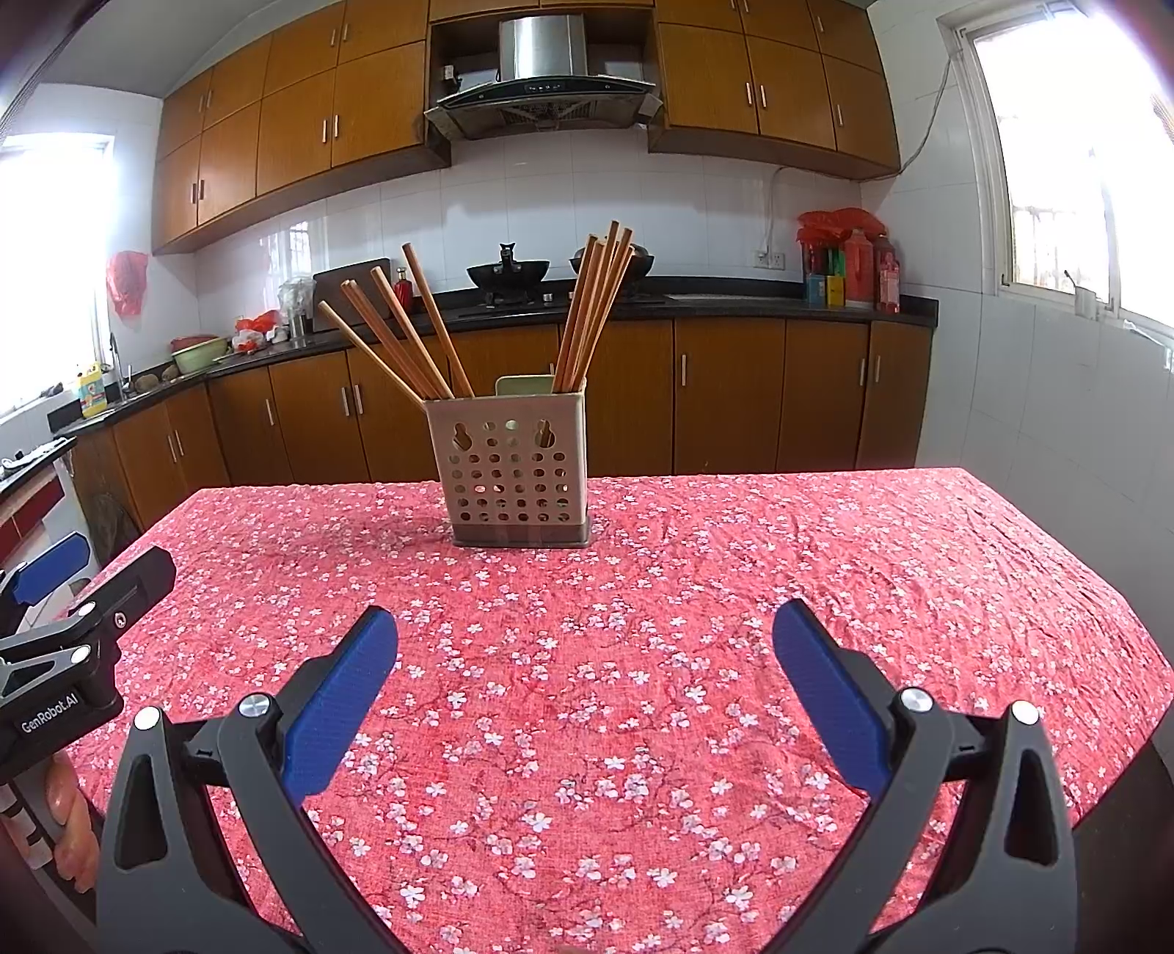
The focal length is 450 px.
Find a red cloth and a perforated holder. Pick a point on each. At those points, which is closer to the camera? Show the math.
Red cloth: at (588, 756), depth ≈ 20.3 cm
Perforated holder: at (511, 455), depth ≈ 35.9 cm
Depths: 20.3 < 35.9
Answer: red cloth
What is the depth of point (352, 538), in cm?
41.2
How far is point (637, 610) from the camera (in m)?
0.312
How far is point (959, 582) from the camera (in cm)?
28.9
